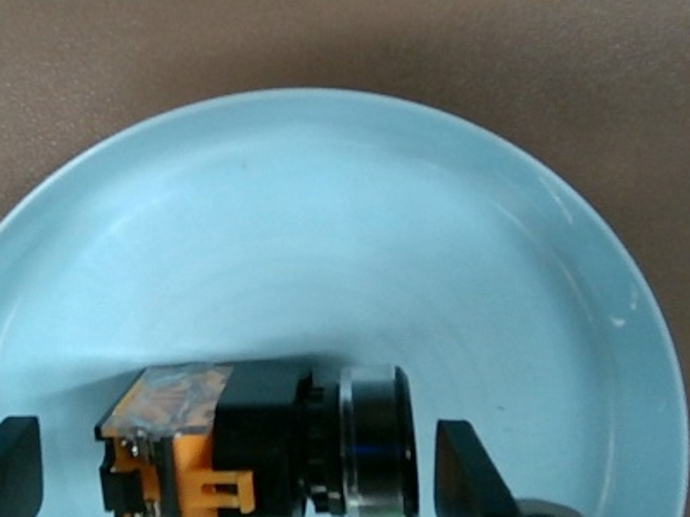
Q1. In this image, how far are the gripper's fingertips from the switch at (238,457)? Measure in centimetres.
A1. 3.0 cm

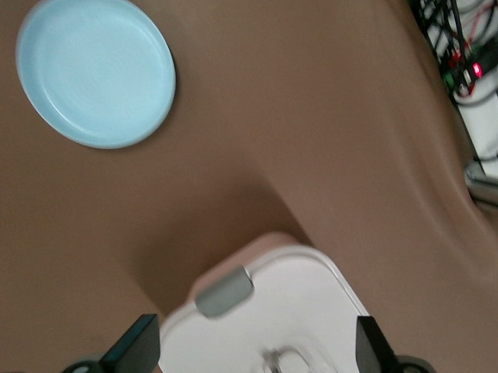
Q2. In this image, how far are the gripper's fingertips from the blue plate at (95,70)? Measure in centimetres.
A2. 42.0 cm

